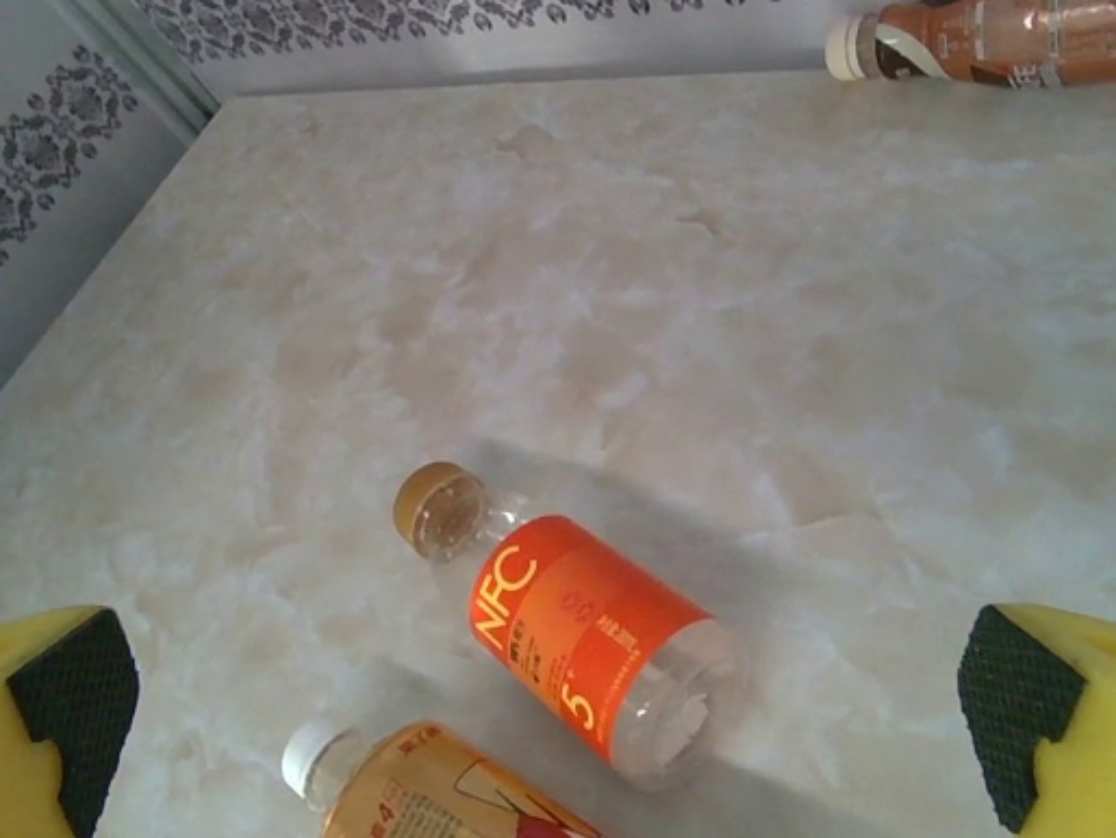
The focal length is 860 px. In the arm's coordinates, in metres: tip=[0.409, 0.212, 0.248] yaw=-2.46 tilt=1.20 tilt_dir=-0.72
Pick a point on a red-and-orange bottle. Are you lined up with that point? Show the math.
Red-and-orange bottle: pixel (413, 784)
Spot straight below the gripper: below the picture
Error right in the picture ≈ -0.123 m
Error up in the picture ≈ 0.032 m
Picture right, in the arm's axes = (cos(yaw), sin(yaw)) = (cos(-2.46), sin(-2.46)) = (-0.777, -0.630)
Picture up, in the arm's axes = (-sin(yaw), cos(yaw)) = (0.630, -0.777)
Move = error right × picture right + error up × picture up = -0.123 × (-0.777, -0.630) + 0.032 × (0.630, -0.777) = (0.116, 0.053) m
Goal = tip + move = (0.409, 0.212) + (0.116, 0.053) = (0.525, 0.265) m
Length of the move = √(0.116² + 0.053²) = 0.128 m
Lined up (within 0.02 m)? 0.128 ≥ 0.02, so no
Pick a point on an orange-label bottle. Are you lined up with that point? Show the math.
Orange-label bottle: pixel (578, 643)
Spot straight below the gripper: below the picture
Error right in the picture ≈ -0.065 m
Error up in the picture ≈ 0.069 m
Picture right, in the arm's axes = (cos(yaw), sin(yaw)) = (cos(-2.46), sin(-2.46)) = (-0.777, -0.630)
Picture up, in the arm's axes = (-sin(yaw), cos(yaw)) = (0.630, -0.777)
Move = error right × picture right + error up × picture up = -0.065 × (-0.777, -0.630) + 0.069 × (0.630, -0.777) = (0.094, -0.013) m
Goal = tip + move = (0.409, 0.212) + (0.094, -0.013) = (0.503, 0.199) m
Length of the move = √(0.094² + (-0.013)²) = 0.095 m
Lined up (within 0.02 m)? 0.095 ≥ 0.02, so no
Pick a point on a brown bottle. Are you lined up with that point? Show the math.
Brown bottle: pixel (1056, 14)
Spot straight below the gripper: below the picture
Error right in the picture ≈ 0.162 m
Error up in the picture ≈ 0.299 m
Picture right, in the arm's axes = (cos(yaw), sin(yaw)) = (cos(-2.46), sin(-2.46)) = (-0.777, -0.630)
Picture up, in the arm's axes = (-sin(yaw), cos(yaw)) = (0.630, -0.777)
Move = error right × picture right + error up × picture up = 0.162 × (-0.777, -0.630) + 0.299 × (0.630, -0.777) = (0.062, -0.334) m
Goal = tip + move = (0.409, 0.212) + (0.062, -0.334) = (0.471, -0.122) m
Length of the move = √(0.062² + (-0.334)²) = 0.340 m
Lined up (within 0.02 m)? 0.340 ≥ 0.02, so no
